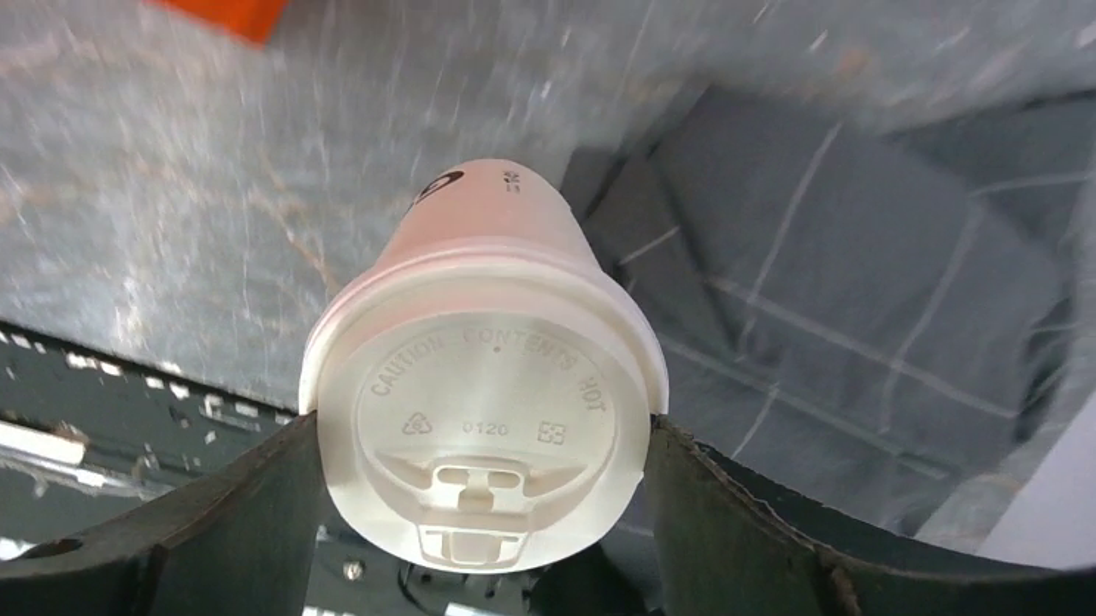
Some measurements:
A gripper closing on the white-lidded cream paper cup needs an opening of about 78 millimetres.
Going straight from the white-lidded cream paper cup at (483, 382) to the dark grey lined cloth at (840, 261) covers 230 millimetres.
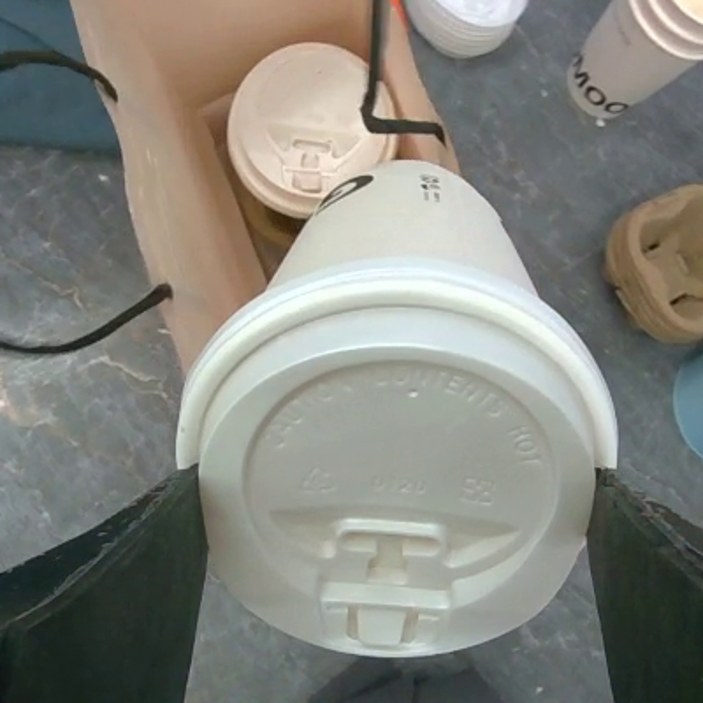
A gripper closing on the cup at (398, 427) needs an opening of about 80 millimetres.
